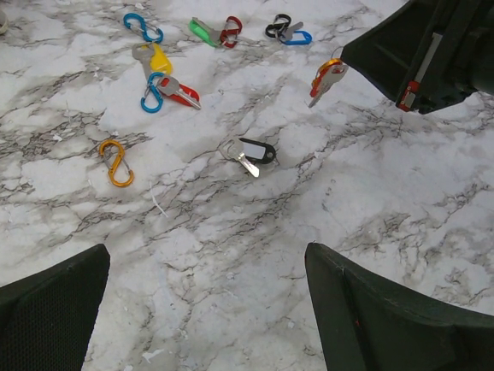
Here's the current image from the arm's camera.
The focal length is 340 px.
Which direction, left or right, should a viewer glance to move from the black-tagged key at (261, 153) over to the orange clip at (107, 143) in this picture?
=> Left
If the image were mirrored left to right before planning, on which side, left or right, would the blue clip at (128, 16) appear?
=> Right
Which side of the frame, left or right, would you cut away to lose the red clip at (229, 33) while keeping the blue clip at (128, 16)?
=> Right
If this photo were flipped upside down, would the red clip at (229, 33) appear below the black-tagged key at (261, 153)?
=> Yes
Suppose the robot picks up the orange clip at (107, 143), then the black-tagged key at (261, 153). Which way does its hand move between the picks, left or right?
=> Right
